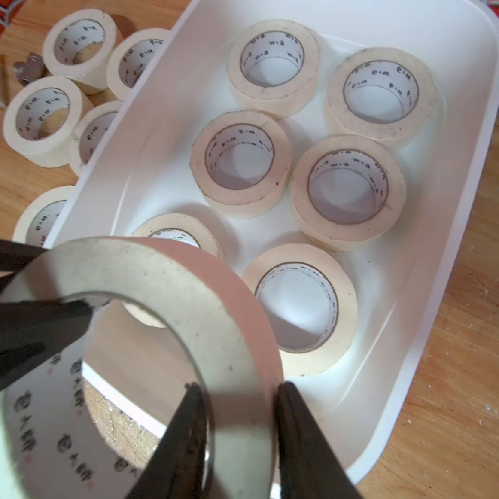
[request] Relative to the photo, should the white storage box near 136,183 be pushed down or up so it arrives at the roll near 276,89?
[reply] Up
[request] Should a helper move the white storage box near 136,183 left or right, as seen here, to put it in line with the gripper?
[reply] Right
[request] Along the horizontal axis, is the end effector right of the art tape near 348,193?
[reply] No
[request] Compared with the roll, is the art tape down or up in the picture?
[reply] Down
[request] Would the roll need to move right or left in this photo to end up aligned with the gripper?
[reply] Left
